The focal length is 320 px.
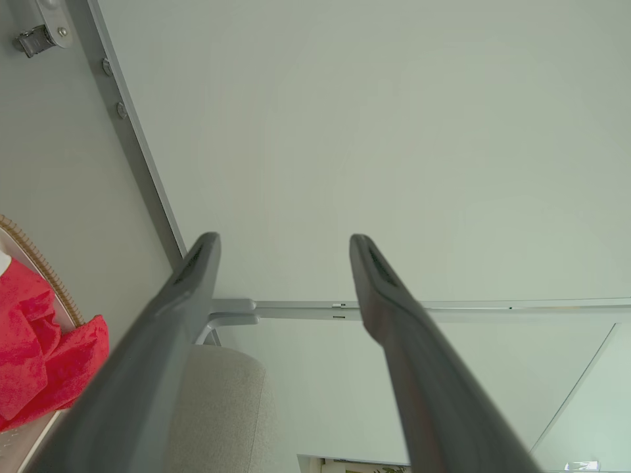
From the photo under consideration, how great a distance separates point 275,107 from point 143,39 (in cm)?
28.8

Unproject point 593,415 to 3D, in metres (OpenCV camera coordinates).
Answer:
(0.958, 0.616, 1.118)

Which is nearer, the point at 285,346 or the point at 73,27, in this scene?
the point at 73,27

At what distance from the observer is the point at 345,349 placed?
1061 mm

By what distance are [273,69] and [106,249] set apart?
53.1 centimetres

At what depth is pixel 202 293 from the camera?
90mm

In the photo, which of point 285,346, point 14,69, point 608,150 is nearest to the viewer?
point 14,69

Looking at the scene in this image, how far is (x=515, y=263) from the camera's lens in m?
0.83

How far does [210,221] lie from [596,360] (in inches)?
46.79

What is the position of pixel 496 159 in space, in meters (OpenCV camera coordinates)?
(0.369, -0.158, 0.695)

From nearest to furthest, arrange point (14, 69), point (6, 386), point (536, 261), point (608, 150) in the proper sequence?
point (6, 386)
point (14, 69)
point (608, 150)
point (536, 261)

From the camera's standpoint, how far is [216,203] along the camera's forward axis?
78.2 cm

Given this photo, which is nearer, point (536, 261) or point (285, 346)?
point (536, 261)

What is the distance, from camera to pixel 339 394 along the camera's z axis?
119.3 centimetres

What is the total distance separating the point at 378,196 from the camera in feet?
2.51

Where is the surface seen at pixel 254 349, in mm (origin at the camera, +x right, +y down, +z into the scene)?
(-210, 395, 1080)

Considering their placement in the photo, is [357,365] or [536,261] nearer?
[536,261]

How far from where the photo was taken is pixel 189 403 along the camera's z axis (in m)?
0.61

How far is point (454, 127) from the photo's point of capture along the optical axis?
2.188 ft

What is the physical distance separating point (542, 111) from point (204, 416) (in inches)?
34.49

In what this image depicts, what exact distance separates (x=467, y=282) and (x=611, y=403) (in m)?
0.73

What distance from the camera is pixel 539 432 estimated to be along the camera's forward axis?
1.23 meters

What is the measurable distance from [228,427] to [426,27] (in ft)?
2.69
